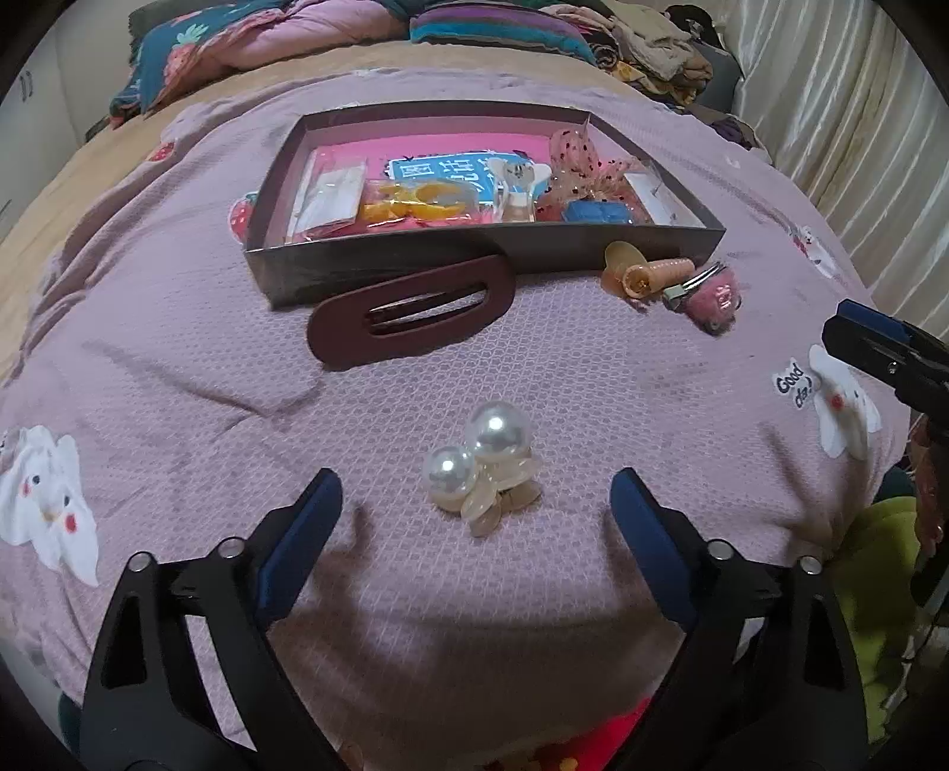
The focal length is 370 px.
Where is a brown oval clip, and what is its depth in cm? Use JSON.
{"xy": [333, 333], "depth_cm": 14.7}
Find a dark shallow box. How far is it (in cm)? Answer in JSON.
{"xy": [563, 249], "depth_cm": 18.6}
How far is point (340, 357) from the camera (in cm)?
15.2
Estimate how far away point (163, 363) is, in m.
0.143
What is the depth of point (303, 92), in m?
0.369
